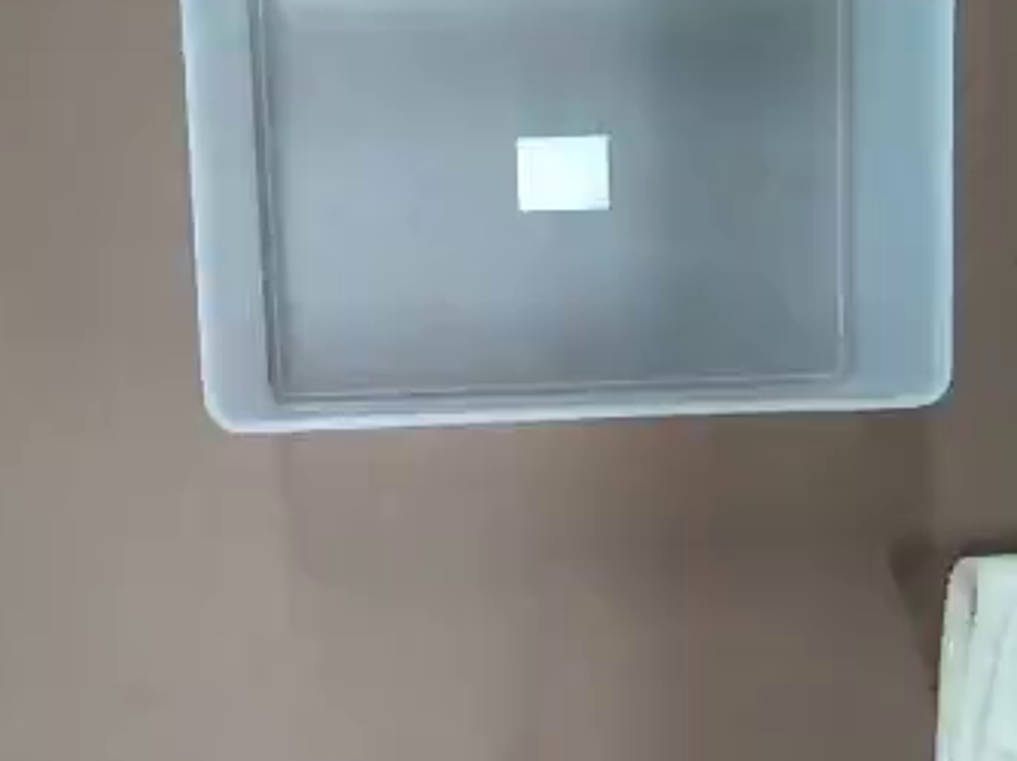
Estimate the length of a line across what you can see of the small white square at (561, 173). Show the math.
True size ≈ 4.5 cm
Endpoints: (519, 173), (607, 173)
Size in the image = 607 - 519 = 88 px
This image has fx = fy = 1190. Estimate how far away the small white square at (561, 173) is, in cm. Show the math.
Distance from the camera = focal length * true size / size in the image = 1190 * 4.5 / 88 = 60.9 cm
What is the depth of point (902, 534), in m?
0.615
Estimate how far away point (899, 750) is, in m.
0.629
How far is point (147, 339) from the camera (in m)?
0.604
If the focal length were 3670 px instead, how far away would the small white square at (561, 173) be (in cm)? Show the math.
Distance from the camera = focal length * true size / size in the image = 3670 * 4.5 / 88 = 187.7 cm
